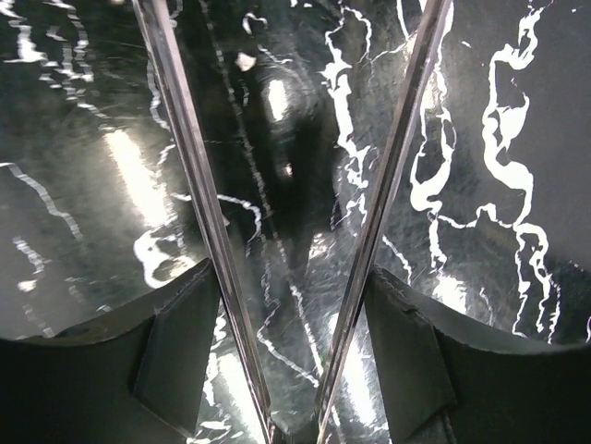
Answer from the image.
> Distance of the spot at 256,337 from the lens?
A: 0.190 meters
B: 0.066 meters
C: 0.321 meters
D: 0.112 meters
A
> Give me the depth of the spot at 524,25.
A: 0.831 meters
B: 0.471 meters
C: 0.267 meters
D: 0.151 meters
D
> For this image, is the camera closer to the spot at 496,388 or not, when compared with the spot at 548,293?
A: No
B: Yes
B
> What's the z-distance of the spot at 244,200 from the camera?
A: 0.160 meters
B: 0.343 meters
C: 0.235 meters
A
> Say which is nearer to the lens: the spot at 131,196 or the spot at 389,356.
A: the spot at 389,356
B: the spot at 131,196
A
